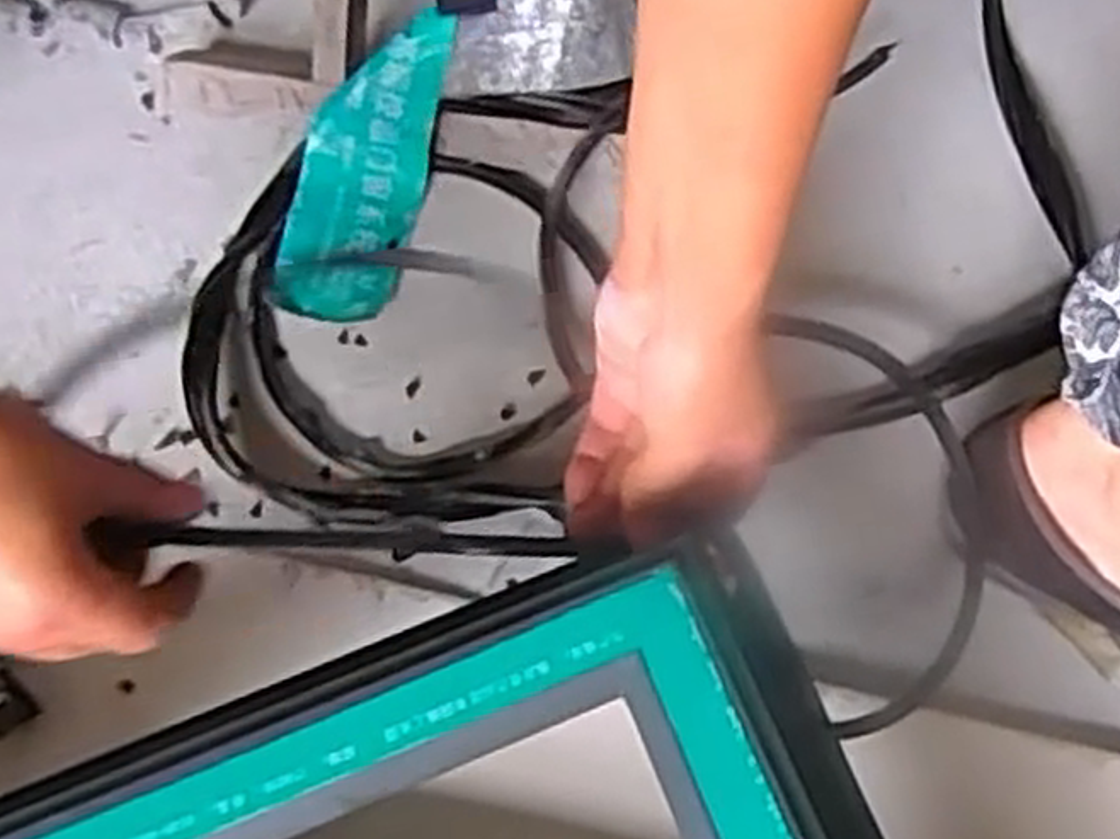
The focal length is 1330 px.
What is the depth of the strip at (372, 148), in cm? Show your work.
Opposite edges: (425, 7), (344, 326)
Actual size ≈ 17.1 cm
Apparent size = sqrt((425 - 344)^2 + (326 - 7)^2) = 329 px
Distance from the camera = focal length * actual size / apparent size = 1330 * 17.1 / 329 = 69.1 cm
